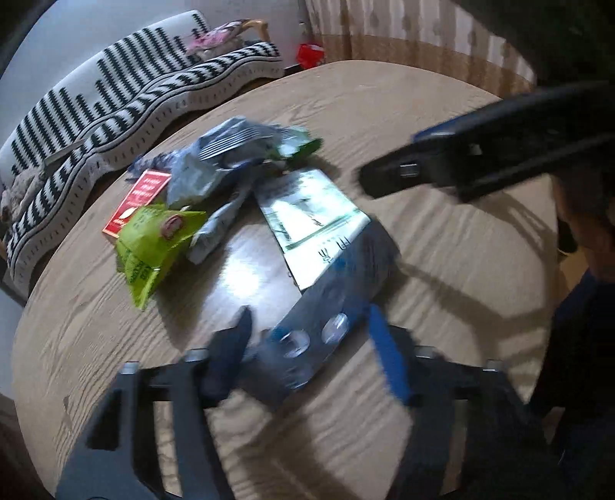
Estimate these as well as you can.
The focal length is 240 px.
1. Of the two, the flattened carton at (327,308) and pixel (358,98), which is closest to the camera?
the flattened carton at (327,308)
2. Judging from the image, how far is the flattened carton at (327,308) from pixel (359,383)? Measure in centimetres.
approx. 4.5 centimetres
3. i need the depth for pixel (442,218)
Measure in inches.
approx. 6.1 inches
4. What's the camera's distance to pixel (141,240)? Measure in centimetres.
approx. 12.4 centimetres
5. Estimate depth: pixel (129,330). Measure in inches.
approx. 5.3 inches
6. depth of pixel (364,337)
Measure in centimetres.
approx. 11.8 centimetres
